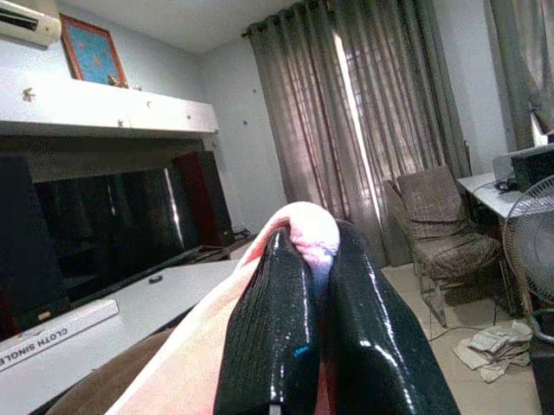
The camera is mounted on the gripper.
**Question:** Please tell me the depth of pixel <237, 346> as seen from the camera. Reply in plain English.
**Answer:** Pixel <237, 346> lies at roughly 6.2 centimetres from the camera.

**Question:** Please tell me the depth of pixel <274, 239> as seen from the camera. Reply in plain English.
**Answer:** Pixel <274, 239> lies at roughly 8.1 centimetres from the camera.

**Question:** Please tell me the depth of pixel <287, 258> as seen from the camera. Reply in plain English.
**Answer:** Pixel <287, 258> lies at roughly 7.3 centimetres from the camera.

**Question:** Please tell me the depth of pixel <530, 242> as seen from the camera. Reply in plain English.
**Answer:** Pixel <530, 242> lies at roughly 117.0 centimetres from the camera.

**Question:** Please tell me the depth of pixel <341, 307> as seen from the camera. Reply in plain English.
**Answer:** Pixel <341, 307> lies at roughly 6.5 centimetres from the camera.

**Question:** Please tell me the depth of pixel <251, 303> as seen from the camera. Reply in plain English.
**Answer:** Pixel <251, 303> lies at roughly 6.7 centimetres from the camera.

